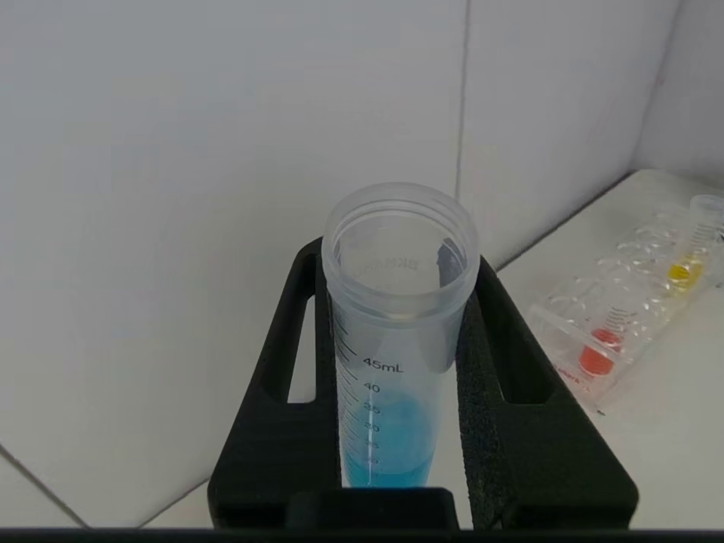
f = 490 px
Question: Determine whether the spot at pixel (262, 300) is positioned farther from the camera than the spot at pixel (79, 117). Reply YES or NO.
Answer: YES

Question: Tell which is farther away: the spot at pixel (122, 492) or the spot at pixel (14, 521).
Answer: the spot at pixel (122, 492)

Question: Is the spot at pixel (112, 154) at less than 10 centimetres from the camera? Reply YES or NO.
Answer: NO

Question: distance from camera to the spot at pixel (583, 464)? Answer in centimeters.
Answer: roughly 6.8 centimetres

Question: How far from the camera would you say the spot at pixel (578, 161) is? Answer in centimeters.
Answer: roughly 62.3 centimetres

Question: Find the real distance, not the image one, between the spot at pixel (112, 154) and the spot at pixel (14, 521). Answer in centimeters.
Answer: roughly 24.7 centimetres

